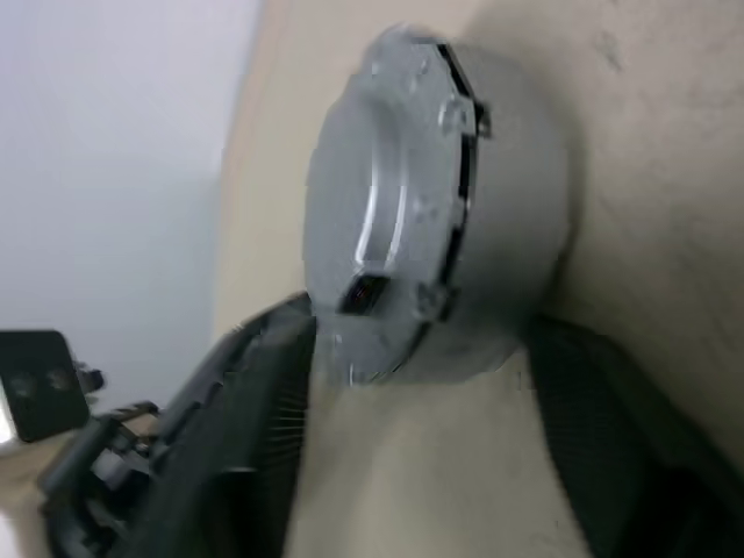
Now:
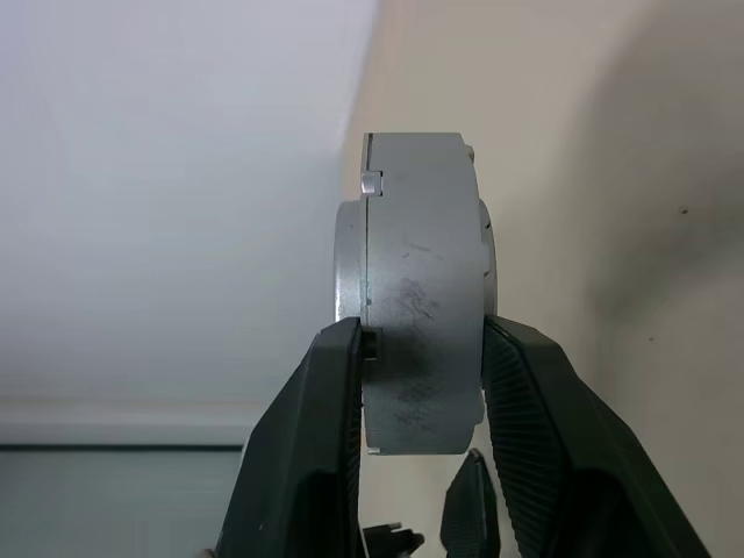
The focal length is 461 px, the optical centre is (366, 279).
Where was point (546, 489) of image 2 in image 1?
on the gripper
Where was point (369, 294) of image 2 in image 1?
moved
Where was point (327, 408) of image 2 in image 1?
on the gripper
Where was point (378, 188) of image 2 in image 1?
moved
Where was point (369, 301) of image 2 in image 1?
moved
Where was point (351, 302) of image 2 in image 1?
moved
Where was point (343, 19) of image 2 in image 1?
[207, 54]
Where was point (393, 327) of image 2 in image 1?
moved
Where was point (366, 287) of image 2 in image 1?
moved
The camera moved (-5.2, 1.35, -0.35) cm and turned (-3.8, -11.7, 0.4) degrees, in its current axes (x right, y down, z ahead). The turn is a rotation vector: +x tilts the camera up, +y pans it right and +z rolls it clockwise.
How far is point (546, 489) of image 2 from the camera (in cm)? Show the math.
Match in image 1: it moves with the camera, so can't triangulate
Estimated depth ≈ 6.5 cm
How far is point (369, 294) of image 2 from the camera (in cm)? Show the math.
Match in image 1: it moved, so can't triangulate
Estimated depth ≈ 9.1 cm
